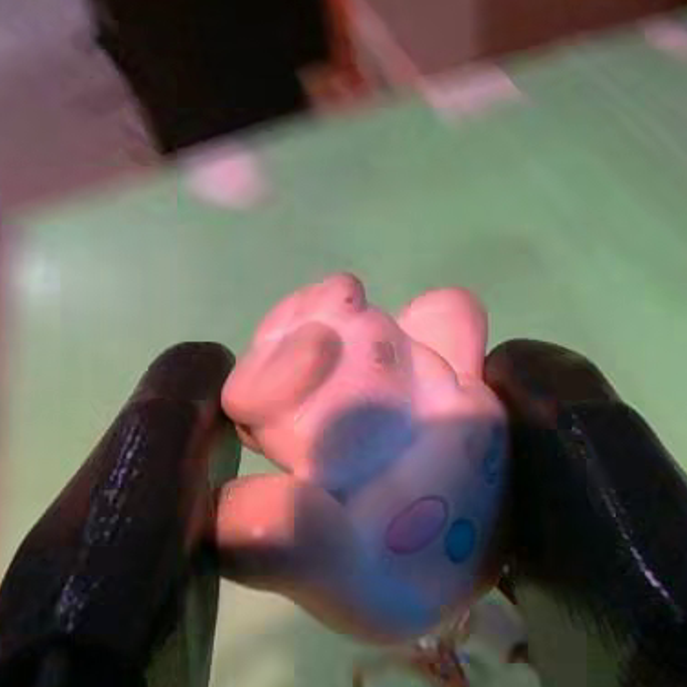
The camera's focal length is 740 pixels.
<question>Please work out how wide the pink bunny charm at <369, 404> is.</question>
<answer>2.6 cm</answer>
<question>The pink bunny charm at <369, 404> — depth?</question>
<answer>7.4 cm</answer>
